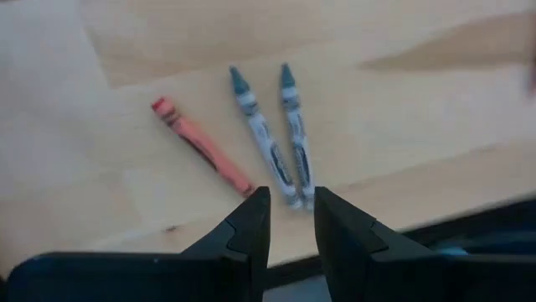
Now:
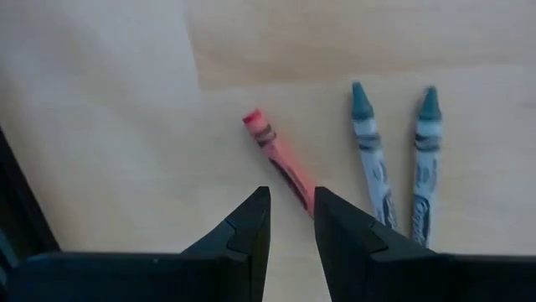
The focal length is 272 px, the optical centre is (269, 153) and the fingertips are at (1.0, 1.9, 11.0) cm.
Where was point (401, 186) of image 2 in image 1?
[282, 139]
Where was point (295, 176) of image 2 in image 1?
[202, 146]
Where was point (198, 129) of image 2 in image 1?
[115, 121]
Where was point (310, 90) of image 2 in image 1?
[199, 76]
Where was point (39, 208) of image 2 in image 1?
out of view
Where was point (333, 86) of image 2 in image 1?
[216, 72]
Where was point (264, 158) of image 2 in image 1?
[174, 135]
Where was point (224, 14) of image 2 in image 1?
[120, 24]
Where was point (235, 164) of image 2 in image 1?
[152, 145]
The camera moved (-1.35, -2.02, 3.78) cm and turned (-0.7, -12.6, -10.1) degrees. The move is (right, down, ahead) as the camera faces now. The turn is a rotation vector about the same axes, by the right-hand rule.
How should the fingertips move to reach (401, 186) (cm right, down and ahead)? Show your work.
In image 1: (282, 139)
Lens distortion: small
Without the rotation = (282, 139) rotated by (0.7, 12.6, 10.1) degrees = (346, 143)
Disparity in x = 346 − 401 = -55 px
Pixels from centre = 346 − 269 = 77 px
Depth = (focal length × move right − pixels from centre × move ahead) / disparity = (272 × (-1.35) − 77 × 3.78) / (-55) = (-367.2 − 291.06) / (-55) = -658.26 / (-55) = 12.0 cm
Right of the camera = (x − centre x) × depth / focal length = (401 − 269) × 12.0 / 272 = 5.8 cm
Down from the camera = (y − centre y) × depth / focal length = (186 − 153) × 12.0 / 272 = 1.5 cm
Offset = (right, down, depth) − fingertips = (5.8, 1.5, 12.0) − (1.0, 1.9, 11.0) = (4.8, -0.4, 1.0) cm
If I closed now, would that point be between the fingertips? maybe
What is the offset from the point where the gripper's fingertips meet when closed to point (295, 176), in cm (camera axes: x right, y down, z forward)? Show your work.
In image 1: (202, 146)
Lens distortion: small
Without the rotation = (202, 146) rotated by (0.7, 12.6, 10.1) degrees = (265, 137)
Disparity in y = 137 − 176 = -39 px
Pixels from centre = 137 − 153 = -16 px
Depth = (focal length × move down − pixels from centre × move ahead) / disparity = (272 × (-2.02) − (-16) × 3.78) / (-39) = (-549.44 − (-60.48)) / (-39) = -488.96 / (-39) = 12.5 cm
Right of the camera = (x − centre x) × depth / focal length = (295 − 269) × 12.5 / 272 = 1.2 cm
Down from the camera = (y − centre y) × depth / focal length = (176 − 153) × 12.5 / 272 = 1.1 cm
Offset = (right, down, depth) − fingertips = (1.2, 1.1, 12.5) − (1.0, 1.9, 11.0) = (0.2, -0.8, 1.5) cm
If I closed now, would that point be between the fingertips? no
